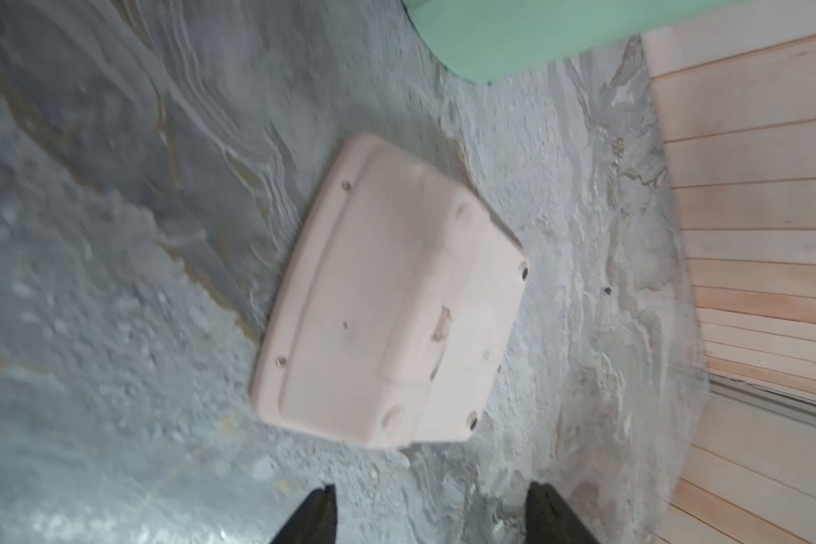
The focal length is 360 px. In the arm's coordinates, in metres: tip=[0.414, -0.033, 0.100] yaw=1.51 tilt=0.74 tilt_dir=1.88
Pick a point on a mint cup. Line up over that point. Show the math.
Mint cup: pixel (511, 16)
Where the gripper would land: (327, 403)
Gap right in the picture ≈ 0.069 m
Gap up in the picture ≈ 0.136 m
Picture right, in the arm's axes = (cos(yaw), sin(yaw)) = (cos(1.51), sin(1.51)) = (0.061, 0.998)
Picture up, in the arm's axes = (-sin(yaw), cos(yaw)) = (-0.998, 0.061)
Move = gap right × picture right + gap up × picture up = 0.069 × (0.061, 0.998) + 0.136 × (-0.998, 0.061) = (-0.132, 0.077) m
Goal = tip + move = (0.414, -0.033) + (-0.132, 0.077) = (0.282, 0.044) m
Distance to move = √((-0.132)² + 0.077²) = 0.153 m
Lined up already (within 0.02 m)? 0.153 ≥ 0.02, so no
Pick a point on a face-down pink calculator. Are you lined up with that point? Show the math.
Face-down pink calculator: pixel (394, 301)
Where the gripper would land: (327, 403)
Gap right in the picture ≈ 0.028 m
Gap up in the picture ≈ 0.036 m
Picture right, in the arm's axes = (cos(yaw), sin(yaw)) = (cos(1.51), sin(1.51)) = (0.061, 0.998)
Picture up, in the arm's axes = (-sin(yaw), cos(yaw)) = (-0.998, 0.061)
Move = gap right × picture right + gap up × picture up = 0.028 × (0.061, 0.998) + 0.036 × (-0.998, 0.061) = (-0.034, 0.030) m
Goal = tip + move = (0.414, -0.033) + (-0.034, 0.030) = (0.380, -0.003) m
Distance to move = √((-0.034)² + 0.030²) = 0.045 m
Lined up (within 0.02 m)? 0.045 ≥ 0.02, so no
